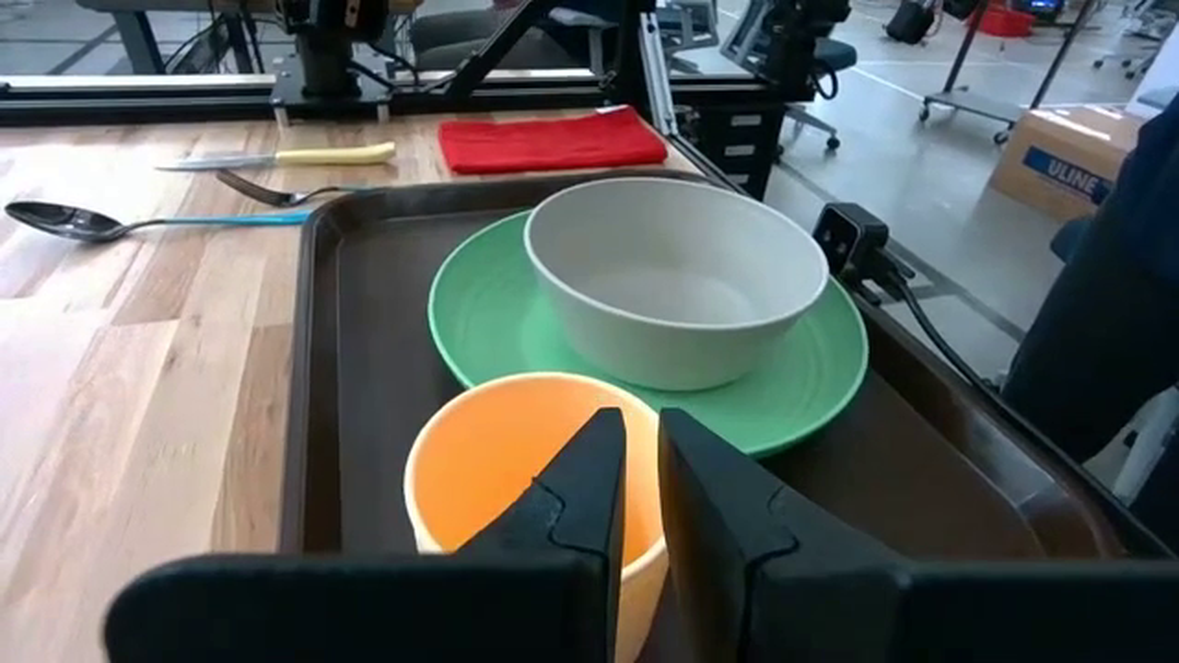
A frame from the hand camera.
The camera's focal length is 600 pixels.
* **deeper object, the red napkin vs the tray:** the red napkin
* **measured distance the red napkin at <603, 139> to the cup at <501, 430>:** 0.525 m
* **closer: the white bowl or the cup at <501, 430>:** the cup
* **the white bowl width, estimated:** 0.154 m
